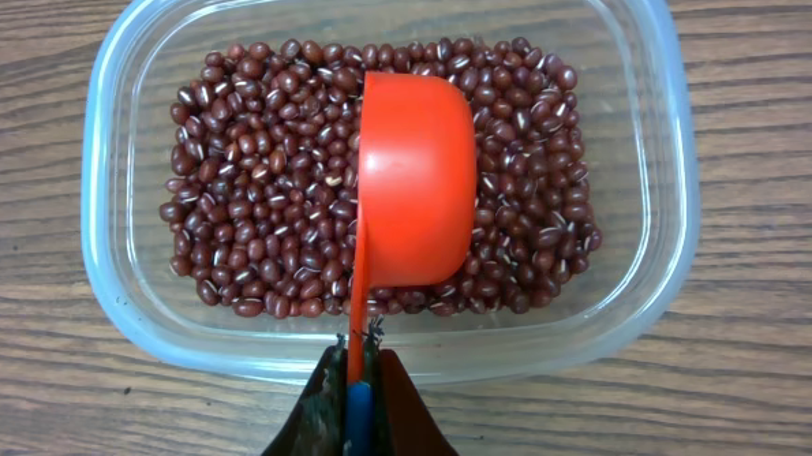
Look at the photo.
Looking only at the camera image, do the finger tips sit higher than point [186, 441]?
Yes
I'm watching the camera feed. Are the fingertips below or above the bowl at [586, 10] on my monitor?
Below
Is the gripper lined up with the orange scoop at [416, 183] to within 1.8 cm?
No
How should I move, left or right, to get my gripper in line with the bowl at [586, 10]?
right
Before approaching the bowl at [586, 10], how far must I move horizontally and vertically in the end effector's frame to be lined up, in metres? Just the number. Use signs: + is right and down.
[0.087, -0.070]
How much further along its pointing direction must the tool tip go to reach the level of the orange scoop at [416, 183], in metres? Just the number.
0.020
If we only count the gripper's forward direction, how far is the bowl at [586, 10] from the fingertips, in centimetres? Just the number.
12.7
